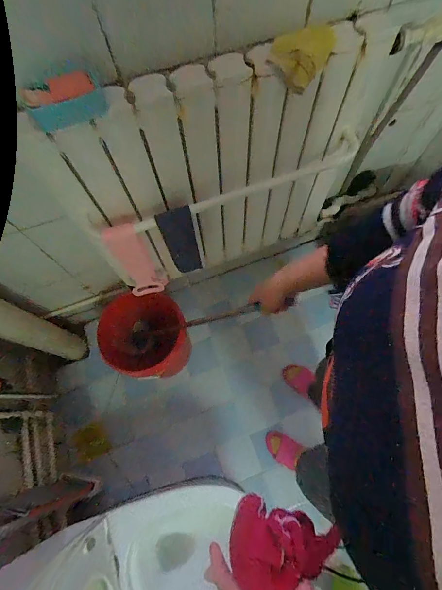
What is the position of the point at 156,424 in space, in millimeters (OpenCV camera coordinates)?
(-298, 596, 1368)

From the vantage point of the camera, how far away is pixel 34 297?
1154mm

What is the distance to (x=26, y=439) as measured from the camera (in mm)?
1038

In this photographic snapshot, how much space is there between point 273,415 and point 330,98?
1.196 meters

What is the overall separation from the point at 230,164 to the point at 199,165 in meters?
0.079

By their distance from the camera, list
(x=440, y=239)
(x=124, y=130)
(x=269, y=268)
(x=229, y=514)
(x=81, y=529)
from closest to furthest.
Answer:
(x=440, y=239)
(x=124, y=130)
(x=81, y=529)
(x=229, y=514)
(x=269, y=268)

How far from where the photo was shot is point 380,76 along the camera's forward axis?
0.730 meters

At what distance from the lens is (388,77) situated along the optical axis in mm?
745

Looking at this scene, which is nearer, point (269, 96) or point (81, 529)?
point (269, 96)

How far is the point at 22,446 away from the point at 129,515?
0.433 metres

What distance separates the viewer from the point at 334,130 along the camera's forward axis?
2.716 ft

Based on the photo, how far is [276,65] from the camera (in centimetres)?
58.7

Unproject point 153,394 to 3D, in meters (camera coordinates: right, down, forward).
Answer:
(-0.327, 0.481, 1.427)

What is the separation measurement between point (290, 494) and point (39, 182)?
4.590 ft

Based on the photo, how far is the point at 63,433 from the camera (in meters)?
1.156

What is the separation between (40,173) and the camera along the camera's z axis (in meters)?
0.750

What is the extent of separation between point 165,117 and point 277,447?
4.202 feet

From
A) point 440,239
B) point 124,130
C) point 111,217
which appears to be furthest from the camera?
point 111,217

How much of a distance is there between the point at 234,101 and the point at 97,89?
26.4cm

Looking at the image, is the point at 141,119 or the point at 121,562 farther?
the point at 121,562

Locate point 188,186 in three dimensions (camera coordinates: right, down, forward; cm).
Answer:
(-8.2, -26.9, 73.6)

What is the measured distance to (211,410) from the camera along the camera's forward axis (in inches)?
54.93

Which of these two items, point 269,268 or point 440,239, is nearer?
point 440,239
